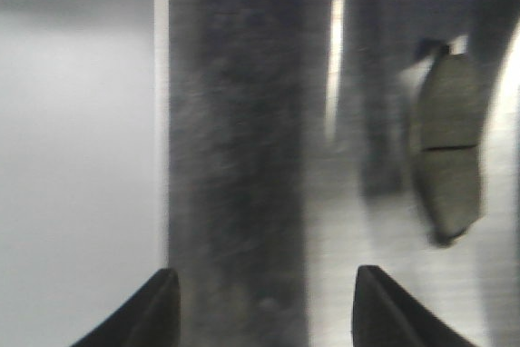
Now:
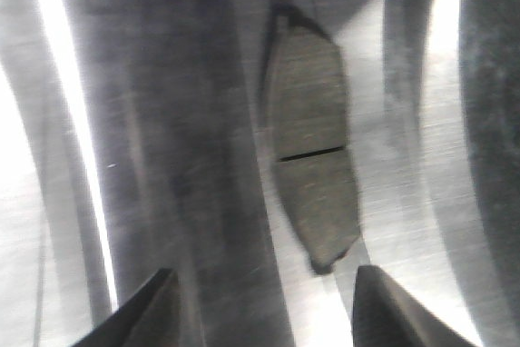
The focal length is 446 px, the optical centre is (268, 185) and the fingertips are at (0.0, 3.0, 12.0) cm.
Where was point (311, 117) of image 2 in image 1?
[454, 120]
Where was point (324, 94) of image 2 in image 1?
[465, 103]
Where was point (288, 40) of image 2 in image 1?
[441, 62]
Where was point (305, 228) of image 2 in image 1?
[439, 204]
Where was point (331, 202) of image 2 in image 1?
[464, 186]
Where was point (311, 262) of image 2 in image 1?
[436, 234]
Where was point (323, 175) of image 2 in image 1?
[459, 164]
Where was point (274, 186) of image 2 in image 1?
[410, 173]
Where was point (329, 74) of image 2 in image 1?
[471, 89]
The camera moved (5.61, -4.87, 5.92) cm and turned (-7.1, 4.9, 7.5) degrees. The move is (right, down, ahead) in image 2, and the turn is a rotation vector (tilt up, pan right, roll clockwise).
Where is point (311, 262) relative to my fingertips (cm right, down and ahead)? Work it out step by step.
In image 1: (436, 234)
Lens distortion: small
With the camera's turn undone = (436, 234) rotated by (7.1, -4.9, -7.5) degrees = (395, 159)
Parallax in y = 159 - 262 = -103 px
Pixels from centre = 159 - 185 = -26 px
Depth = (focal length · move down - pixels from centre · move ahead) / parallax = (446 · (-4.87) - (-26) · 5.92) / (-103) = (-2172.02 - (-153.92)) / (-103) = -2018.1 / (-103) = 19.6 cm
Right of the camera = (x - centre x) · depth / focal length = (311 - 268) · 19.6 / 446 = 1.9 cm
Down from the camera = (y - centre y) · depth / focal length = (262 - 185) · 19.6 / 446 = 3.4 cm
From the fingertips = (right, down, depth) - fingertips = (1.9, 3.4, 19.6) - (0.0, 3.0, 12.0) = (1.9, 0.4, 7.6) cm
Would closing now pinch that exact spot? no
